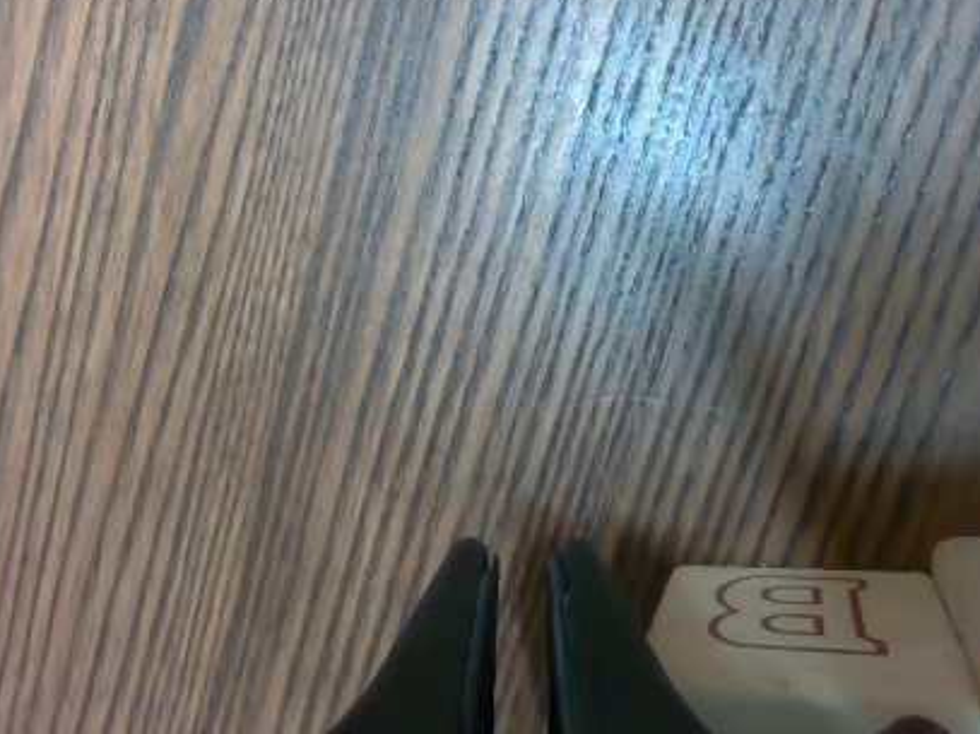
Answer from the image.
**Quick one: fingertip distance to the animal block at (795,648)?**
3.5cm

